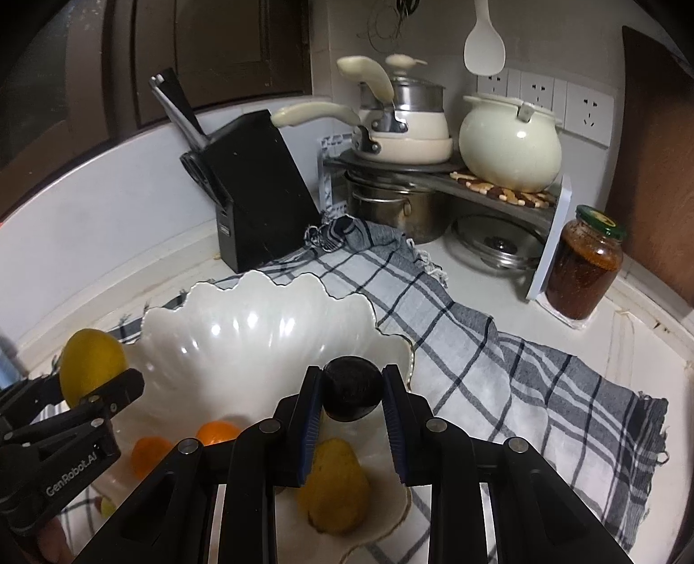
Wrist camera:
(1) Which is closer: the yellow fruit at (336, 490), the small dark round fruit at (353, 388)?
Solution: The small dark round fruit
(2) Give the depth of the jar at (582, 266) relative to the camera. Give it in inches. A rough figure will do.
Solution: 10 inches
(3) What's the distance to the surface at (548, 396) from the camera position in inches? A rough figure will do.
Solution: 8 inches
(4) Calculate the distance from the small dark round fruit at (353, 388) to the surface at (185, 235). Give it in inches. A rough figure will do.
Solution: 17 inches
